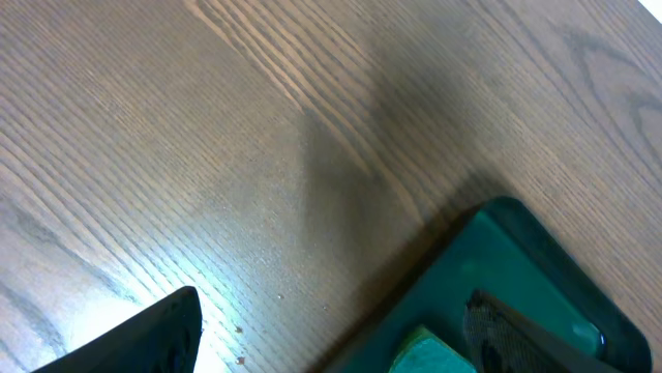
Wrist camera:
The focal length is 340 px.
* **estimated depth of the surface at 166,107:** 25.7 centimetres
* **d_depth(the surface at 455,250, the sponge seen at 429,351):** 4.3 centimetres
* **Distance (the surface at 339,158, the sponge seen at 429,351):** 15.8 centimetres
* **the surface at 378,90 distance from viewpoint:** 28.9 centimetres
